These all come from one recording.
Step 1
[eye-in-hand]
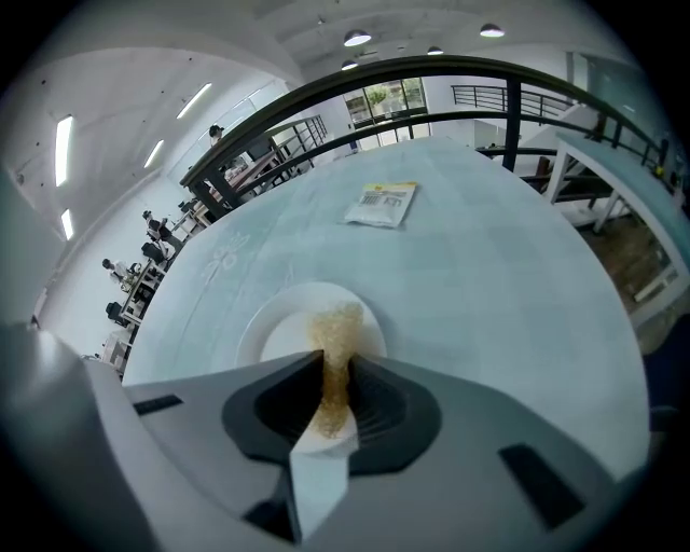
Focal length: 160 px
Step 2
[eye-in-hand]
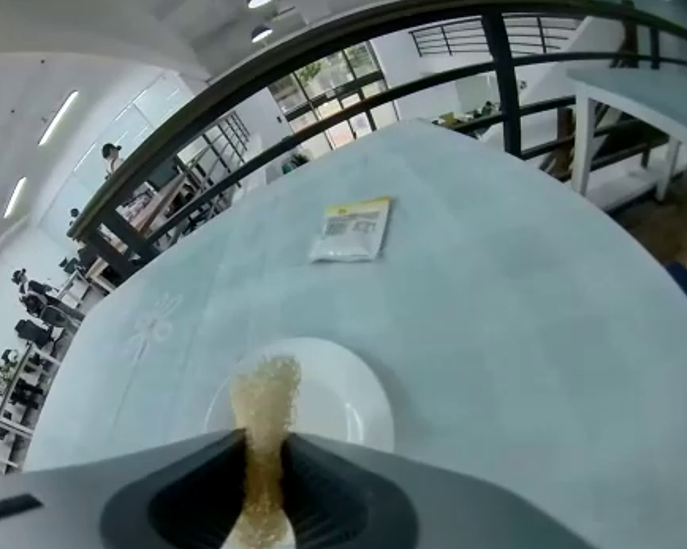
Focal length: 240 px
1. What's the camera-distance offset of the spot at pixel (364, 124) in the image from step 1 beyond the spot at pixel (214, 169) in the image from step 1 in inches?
Approximately 141.2 inches.
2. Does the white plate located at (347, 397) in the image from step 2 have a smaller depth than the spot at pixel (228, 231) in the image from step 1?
Yes.
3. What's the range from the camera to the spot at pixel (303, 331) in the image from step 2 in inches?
Approximately 8.7 inches.
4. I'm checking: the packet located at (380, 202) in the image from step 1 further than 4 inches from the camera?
Yes.
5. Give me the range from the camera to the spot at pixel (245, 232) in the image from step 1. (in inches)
Approximately 15.0 inches.
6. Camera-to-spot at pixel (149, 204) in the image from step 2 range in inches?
Approximately 64.2 inches.
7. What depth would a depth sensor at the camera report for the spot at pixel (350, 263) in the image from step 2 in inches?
Approximately 10.4 inches.
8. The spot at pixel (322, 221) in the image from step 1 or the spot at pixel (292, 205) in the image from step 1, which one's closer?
The spot at pixel (322, 221) in the image from step 1.
